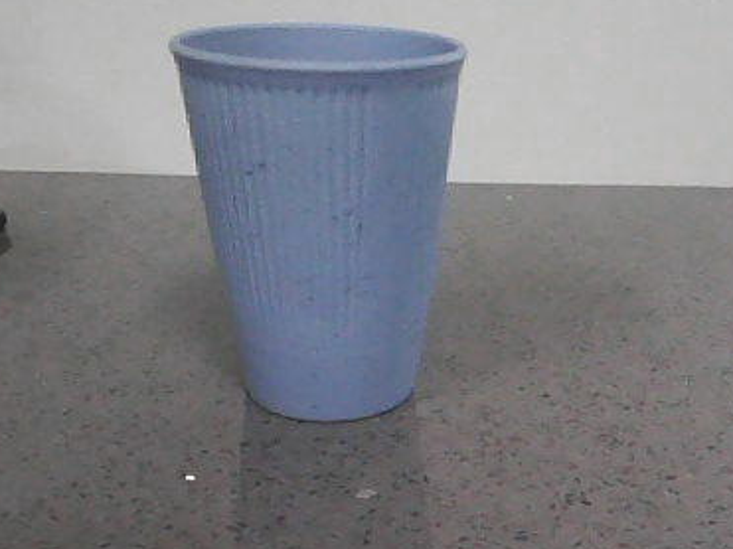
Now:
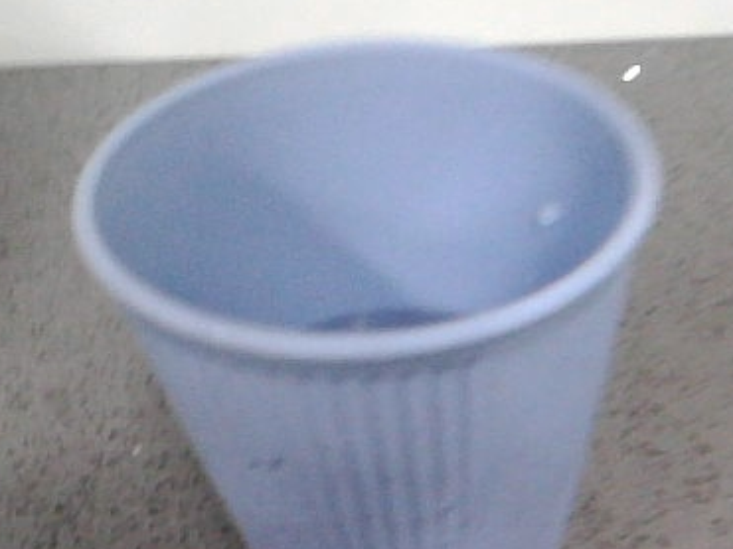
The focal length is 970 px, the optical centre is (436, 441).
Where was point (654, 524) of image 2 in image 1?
[491, 367]
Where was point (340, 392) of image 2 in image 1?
[293, 102]
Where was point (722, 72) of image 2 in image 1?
[569, 198]
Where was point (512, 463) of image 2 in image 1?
[380, 179]
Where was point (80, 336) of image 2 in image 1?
[106, 284]
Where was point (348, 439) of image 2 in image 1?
[295, 140]
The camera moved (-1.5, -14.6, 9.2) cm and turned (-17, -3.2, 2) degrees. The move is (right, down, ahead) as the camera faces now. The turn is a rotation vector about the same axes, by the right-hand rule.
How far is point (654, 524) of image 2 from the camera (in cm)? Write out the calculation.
Same point in image 1: (491, 367)
Lens distortion: small
Corrected for the turn = (491, 367) rotated by (17, 3.2, -2) degrees = (544, 57)
Shift in y = 57 − 524 = -467 px
Pixels from centre = 57 − 441 = -384 px
Depth = (focal length × move down − pixels from centre × move ahead) / shift = (970 × (-14.6) − (-384) × 9.2) / (-467) = (-14162 − (-3532.8)) / (-467) = -10629.2 / (-467) = 22.8 cm
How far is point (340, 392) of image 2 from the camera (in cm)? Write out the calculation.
Same point in image 1: (293, 102)
Lens distortion: small
Corrected for the turn = (293, 102) rotated by (17, 3.2, -2) degrees = (310, -260)
Shift in y = -260 − 392 = -652 px
Pixels from centre = -260 − 441 = -701 px
Depth = (focal length × move down − pixels from centre × move ahead) / shift = (970 × (-14.6) − (-701) × 9.2) / (-652) = (-14162 − (-6449.2)) / (-652) = -7712.8 / (-652) = 11.8 cm
